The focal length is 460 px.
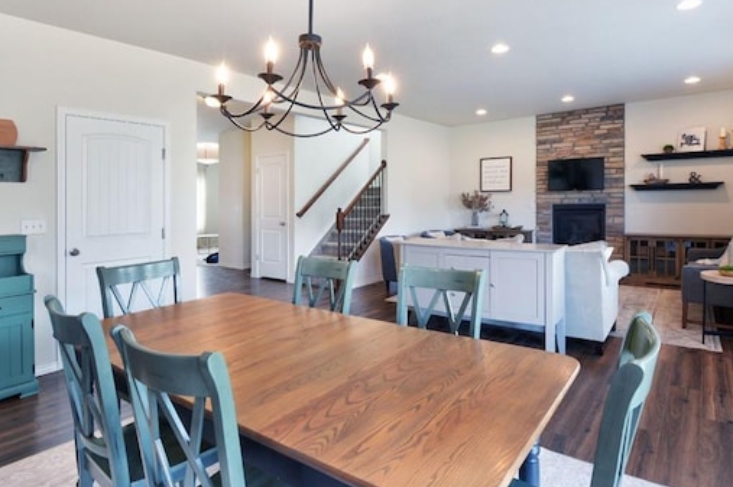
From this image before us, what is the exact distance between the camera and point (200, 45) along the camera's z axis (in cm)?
402

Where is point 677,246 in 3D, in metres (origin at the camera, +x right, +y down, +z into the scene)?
(4.49, 0.04, 6.44)

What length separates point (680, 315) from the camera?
4.96 meters

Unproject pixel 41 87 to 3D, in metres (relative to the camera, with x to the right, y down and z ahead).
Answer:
(-2.47, -1.19, 3.55)

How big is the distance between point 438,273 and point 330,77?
3.69 meters

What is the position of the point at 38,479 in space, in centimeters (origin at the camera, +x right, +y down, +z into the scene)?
(-154, 111, 220)

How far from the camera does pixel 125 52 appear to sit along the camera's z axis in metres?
3.99

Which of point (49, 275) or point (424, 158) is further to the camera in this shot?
point (424, 158)

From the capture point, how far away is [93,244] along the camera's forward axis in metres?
3.88

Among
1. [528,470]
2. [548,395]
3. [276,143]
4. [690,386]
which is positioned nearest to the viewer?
[548,395]

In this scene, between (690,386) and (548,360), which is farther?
(690,386)

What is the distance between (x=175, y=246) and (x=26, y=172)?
130cm

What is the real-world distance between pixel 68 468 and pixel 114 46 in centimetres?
330

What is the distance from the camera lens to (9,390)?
10.1 feet

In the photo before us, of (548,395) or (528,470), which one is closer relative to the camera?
(548,395)

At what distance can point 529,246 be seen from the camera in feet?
12.4

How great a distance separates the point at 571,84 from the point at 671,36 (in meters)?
1.69

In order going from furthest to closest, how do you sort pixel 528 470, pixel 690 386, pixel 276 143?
pixel 276 143, pixel 690 386, pixel 528 470

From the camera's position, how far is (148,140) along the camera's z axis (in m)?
4.16

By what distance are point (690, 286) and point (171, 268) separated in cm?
474

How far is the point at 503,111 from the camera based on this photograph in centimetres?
742

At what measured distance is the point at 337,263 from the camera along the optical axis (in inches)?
97.5

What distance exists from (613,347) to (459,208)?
16.8 feet
